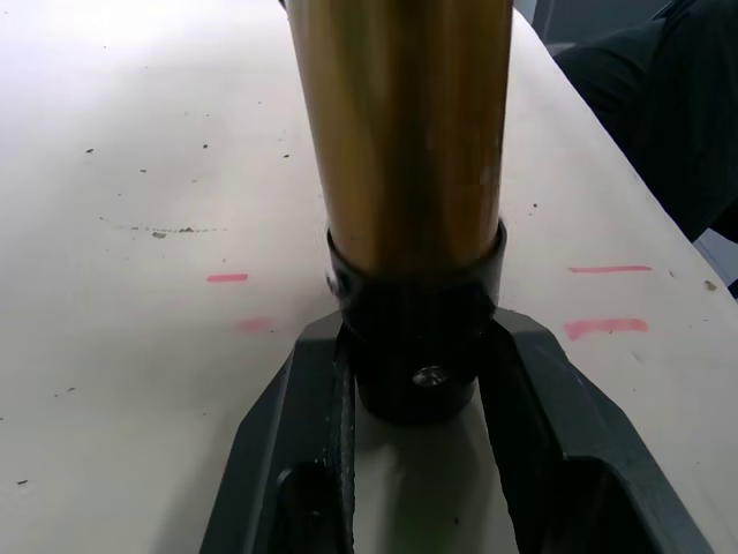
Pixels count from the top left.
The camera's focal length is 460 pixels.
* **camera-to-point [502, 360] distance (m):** 0.073
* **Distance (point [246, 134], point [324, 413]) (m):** 0.143
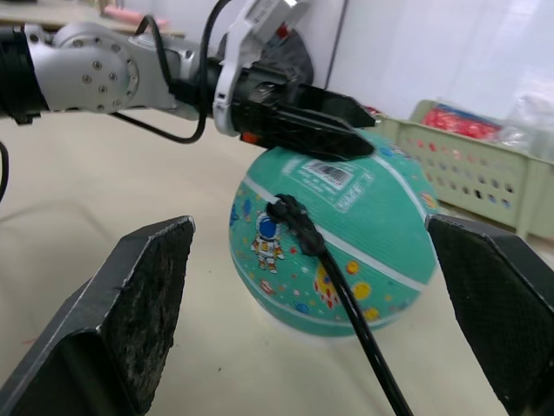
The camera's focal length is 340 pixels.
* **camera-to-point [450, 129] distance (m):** 0.668
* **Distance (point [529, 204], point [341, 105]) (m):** 0.356
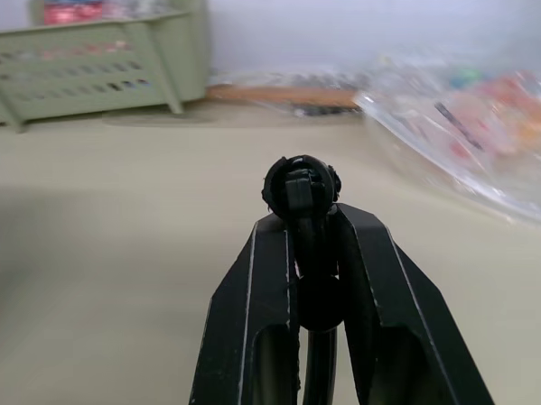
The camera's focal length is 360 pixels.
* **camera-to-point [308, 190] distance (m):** 0.083
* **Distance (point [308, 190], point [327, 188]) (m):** 0.006
